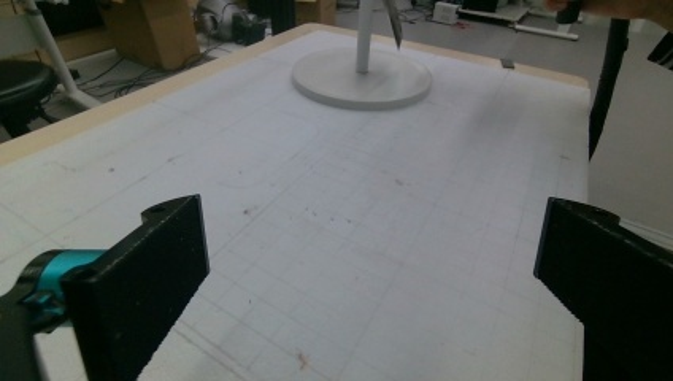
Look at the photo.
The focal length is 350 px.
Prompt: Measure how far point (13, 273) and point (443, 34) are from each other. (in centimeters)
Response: I'd say 331.6cm.

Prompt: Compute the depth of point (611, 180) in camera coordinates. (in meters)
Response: Close to 1.376m.

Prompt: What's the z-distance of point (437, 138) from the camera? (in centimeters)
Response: Close to 40.2cm.

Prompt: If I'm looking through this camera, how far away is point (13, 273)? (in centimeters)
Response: About 24.5cm from the camera.

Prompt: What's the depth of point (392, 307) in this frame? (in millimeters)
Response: The depth is 235mm.

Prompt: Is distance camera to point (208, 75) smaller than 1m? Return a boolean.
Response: True

